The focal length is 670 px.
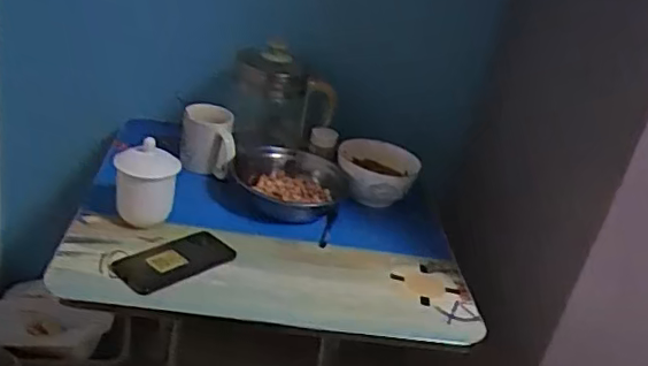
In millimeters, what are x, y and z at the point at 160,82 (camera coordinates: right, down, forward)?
(-277, -170, 1126)

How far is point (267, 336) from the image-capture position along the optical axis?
4.266 feet

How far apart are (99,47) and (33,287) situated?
466 mm

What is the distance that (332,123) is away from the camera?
1171 millimetres

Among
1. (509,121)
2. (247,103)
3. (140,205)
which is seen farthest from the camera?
(247,103)

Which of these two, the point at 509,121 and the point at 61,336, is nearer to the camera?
the point at 509,121

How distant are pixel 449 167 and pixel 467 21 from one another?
370 mm

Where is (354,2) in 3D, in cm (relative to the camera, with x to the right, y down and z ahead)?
(4.0, -23.8, 88.0)

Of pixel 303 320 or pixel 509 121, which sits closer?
pixel 303 320

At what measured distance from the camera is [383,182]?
3.540 ft

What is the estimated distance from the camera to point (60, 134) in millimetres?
1246

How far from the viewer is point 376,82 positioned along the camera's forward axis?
41.72 inches

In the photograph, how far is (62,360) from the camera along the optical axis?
1251 millimetres

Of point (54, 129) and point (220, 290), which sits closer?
point (220, 290)

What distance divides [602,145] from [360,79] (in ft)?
1.295

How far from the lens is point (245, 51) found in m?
1.119

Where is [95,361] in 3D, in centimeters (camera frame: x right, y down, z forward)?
(-42.9, 33.6, 125.2)

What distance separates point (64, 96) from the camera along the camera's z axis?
1.195m

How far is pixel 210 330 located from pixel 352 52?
645 millimetres

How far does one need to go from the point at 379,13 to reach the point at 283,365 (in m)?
0.715

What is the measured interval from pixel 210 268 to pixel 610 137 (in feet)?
2.102

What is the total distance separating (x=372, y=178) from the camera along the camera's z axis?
42.42 inches

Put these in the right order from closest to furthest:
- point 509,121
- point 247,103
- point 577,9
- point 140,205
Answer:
1. point 577,9
2. point 140,205
3. point 509,121
4. point 247,103
